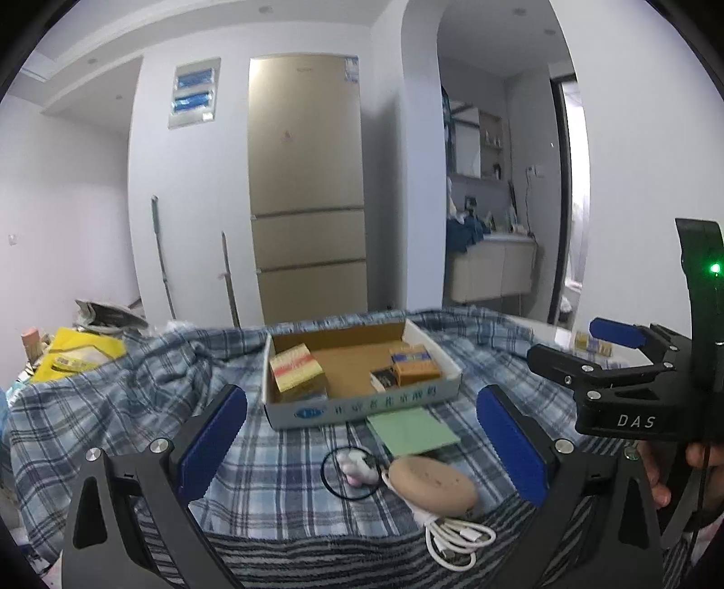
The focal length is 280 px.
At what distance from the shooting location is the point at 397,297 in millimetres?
1645

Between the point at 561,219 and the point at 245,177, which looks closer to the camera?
the point at 245,177

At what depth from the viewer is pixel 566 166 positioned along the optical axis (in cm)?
143.1

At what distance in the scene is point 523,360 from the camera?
38.8cm

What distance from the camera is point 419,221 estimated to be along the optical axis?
1407mm

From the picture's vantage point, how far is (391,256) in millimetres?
1668

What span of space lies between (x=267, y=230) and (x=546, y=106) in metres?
2.20

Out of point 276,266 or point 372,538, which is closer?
point 372,538

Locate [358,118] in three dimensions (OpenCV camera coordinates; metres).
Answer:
(-0.018, -0.871, 1.088)

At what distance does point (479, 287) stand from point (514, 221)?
0.77 metres

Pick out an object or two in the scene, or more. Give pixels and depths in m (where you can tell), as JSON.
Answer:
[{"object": "box", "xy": [362, 406], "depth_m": 0.297}, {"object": "hair tie", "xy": [349, 471]}]

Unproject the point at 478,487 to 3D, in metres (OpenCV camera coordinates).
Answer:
(0.109, 0.169, 0.202)

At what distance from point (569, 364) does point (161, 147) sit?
2.05 metres

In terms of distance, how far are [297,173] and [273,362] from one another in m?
1.01

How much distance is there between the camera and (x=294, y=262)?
1.23 meters

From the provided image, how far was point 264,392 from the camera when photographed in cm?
28.7

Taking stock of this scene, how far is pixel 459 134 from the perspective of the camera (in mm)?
1691

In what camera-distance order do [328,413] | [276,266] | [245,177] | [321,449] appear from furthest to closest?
[245,177]
[276,266]
[328,413]
[321,449]
